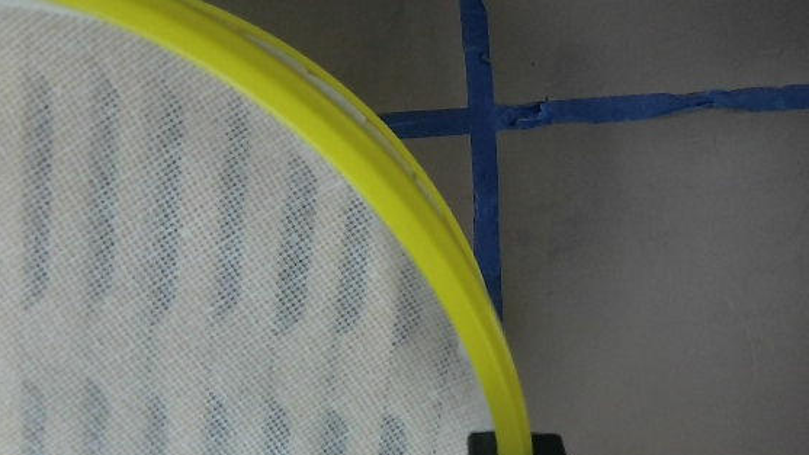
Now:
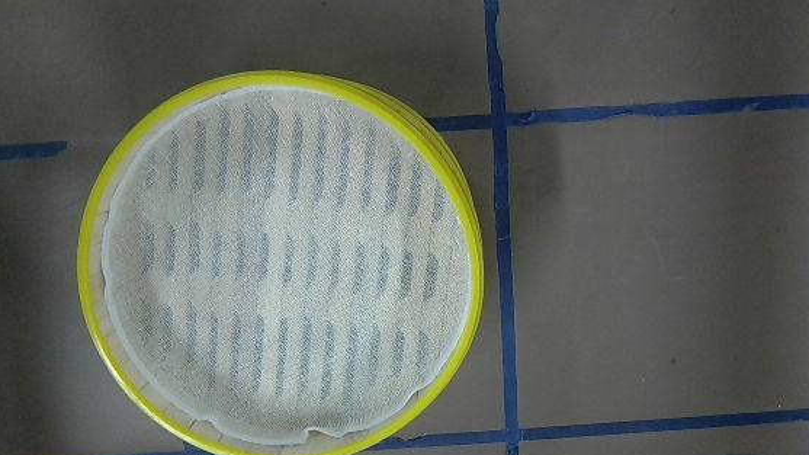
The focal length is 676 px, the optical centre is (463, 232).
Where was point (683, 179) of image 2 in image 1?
[792, 217]
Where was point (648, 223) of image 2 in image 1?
[735, 292]
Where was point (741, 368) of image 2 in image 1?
out of view
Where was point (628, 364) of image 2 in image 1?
out of view
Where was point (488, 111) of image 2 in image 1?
[463, 102]
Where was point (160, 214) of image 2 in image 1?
out of view
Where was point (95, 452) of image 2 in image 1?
out of view
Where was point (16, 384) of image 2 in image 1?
out of view
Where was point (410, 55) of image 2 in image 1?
out of view
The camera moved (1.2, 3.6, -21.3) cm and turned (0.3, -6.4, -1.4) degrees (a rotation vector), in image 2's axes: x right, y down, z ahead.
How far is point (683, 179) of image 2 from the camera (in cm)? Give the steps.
Match in image 1: (792, 217)
Lens distortion: small
Corrected for the turn = (792, 217) rotated by (-0.3, 6.4, 1.4) degrees = (891, 229)
Disparity in x = 891 - 683 = 208 px
Pixels from centre = 891 - 463 = 428 px
Depth = (focal length × move right - pixels from centre × move ahead) / disparity = (676 × 1.2 - 428 × (-21.3)) / 208 = (811.2 - (-9116.4)) / 208 = 9927.6 / 208 = 47.7 cm
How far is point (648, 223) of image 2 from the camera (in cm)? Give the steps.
Match in image 1: (735, 292)
Lens distortion: small
Corrected for the turn = (735, 292) rotated by (-0.3, 6.4, 1.4) degrees = (826, 307)
Disparity in x = 826 - 648 = 178 px
Pixels from centre = 826 - 463 = 363 px
Depth = (focal length × move right - pixels from centre × move ahead) / disparity = (676 × 1.2 - 363 × (-21.3)) / 178 = (811.2 - (-7731.9)) / 178 = 8543.1 / 178 = 48.0 cm
